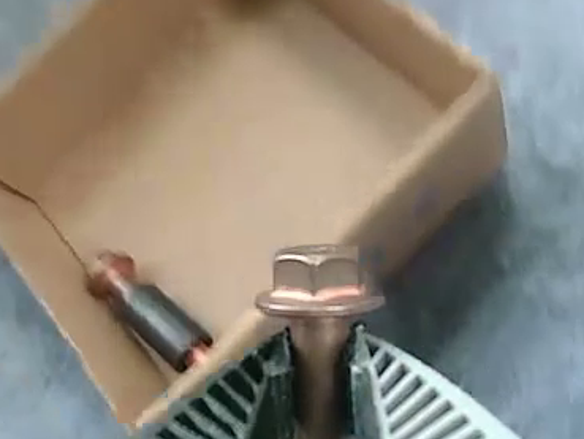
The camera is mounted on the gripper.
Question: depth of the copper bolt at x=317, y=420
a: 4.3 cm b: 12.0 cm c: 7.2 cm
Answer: b

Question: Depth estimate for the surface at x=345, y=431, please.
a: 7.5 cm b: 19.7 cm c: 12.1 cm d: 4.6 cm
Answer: c

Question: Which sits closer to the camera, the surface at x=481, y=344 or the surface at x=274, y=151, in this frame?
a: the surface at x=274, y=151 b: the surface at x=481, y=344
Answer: b

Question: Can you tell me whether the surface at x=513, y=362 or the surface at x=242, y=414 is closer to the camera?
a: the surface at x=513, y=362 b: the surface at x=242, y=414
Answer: b

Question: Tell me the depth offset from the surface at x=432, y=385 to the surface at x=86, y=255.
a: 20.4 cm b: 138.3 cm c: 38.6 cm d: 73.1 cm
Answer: a

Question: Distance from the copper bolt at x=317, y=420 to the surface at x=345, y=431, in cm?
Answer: 0.6 cm

